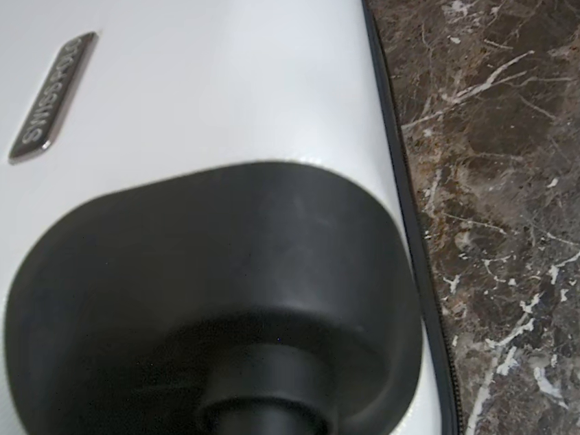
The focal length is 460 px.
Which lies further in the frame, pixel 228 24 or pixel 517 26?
pixel 517 26

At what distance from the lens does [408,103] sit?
0.453 meters

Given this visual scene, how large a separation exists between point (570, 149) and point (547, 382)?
0.586ft

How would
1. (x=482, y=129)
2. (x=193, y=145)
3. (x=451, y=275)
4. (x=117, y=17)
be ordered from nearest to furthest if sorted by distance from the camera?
(x=193, y=145) → (x=117, y=17) → (x=451, y=275) → (x=482, y=129)

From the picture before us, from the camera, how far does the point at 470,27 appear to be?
1.615ft

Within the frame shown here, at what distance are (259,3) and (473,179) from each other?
0.955 feet

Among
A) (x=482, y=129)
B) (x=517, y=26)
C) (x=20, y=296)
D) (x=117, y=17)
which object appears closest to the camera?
(x=20, y=296)

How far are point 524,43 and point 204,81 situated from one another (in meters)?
0.425

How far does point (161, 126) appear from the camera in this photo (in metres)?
0.116

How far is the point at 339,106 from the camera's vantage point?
0.119 metres

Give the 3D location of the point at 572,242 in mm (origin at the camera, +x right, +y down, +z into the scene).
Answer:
(192, 19, 338)

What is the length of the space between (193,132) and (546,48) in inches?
17.11

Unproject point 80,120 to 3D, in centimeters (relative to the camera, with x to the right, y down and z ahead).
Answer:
(-5.9, -2.5, 12.9)

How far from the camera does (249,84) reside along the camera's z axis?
0.382 ft

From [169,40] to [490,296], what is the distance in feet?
0.890

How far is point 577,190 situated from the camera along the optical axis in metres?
0.362

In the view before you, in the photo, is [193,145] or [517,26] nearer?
[193,145]

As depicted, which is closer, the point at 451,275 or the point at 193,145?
the point at 193,145

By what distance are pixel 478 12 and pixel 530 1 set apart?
0.044m

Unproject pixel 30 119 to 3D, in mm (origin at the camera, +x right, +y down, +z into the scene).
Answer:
(-79, -27, 138)

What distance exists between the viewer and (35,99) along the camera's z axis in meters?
0.146

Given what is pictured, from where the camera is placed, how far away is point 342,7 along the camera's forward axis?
0.514 ft

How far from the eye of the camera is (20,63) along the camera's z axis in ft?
0.544
